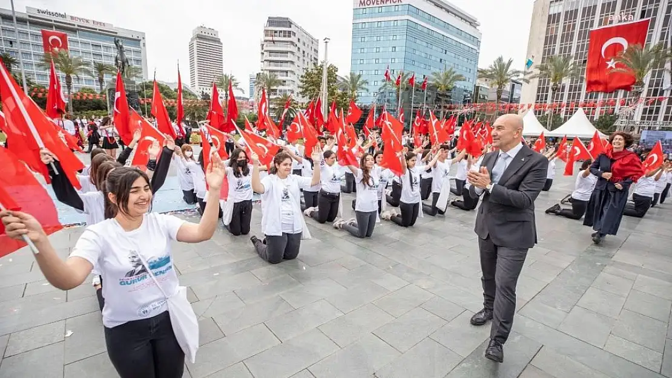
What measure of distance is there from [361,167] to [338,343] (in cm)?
366

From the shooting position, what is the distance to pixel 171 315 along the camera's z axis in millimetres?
2055

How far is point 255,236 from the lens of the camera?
19.0 ft

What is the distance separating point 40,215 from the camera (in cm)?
197

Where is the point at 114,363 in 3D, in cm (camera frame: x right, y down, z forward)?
(-134, 105, 200)

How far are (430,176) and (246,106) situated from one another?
29.0 meters

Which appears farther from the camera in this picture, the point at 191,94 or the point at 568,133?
the point at 191,94

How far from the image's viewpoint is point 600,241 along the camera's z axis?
21.8 ft

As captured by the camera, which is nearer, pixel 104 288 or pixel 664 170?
pixel 104 288

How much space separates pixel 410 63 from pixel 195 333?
3017 inches

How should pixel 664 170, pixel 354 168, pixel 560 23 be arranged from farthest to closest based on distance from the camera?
pixel 560 23, pixel 664 170, pixel 354 168

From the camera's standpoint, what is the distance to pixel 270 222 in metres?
4.84

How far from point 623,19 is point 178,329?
62995 mm

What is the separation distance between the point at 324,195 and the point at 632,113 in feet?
189

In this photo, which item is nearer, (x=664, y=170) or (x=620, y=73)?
(x=664, y=170)

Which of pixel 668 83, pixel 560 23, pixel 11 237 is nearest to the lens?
pixel 11 237

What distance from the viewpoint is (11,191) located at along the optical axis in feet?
6.08

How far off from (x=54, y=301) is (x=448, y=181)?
7309 millimetres

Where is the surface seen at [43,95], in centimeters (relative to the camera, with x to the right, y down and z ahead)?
(-3471, -1113, 3941)

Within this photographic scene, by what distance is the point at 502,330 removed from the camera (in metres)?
2.96

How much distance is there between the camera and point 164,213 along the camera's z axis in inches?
302

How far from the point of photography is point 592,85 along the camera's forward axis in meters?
14.8

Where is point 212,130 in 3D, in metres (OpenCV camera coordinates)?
(-2.19, -1.03, 5.91)
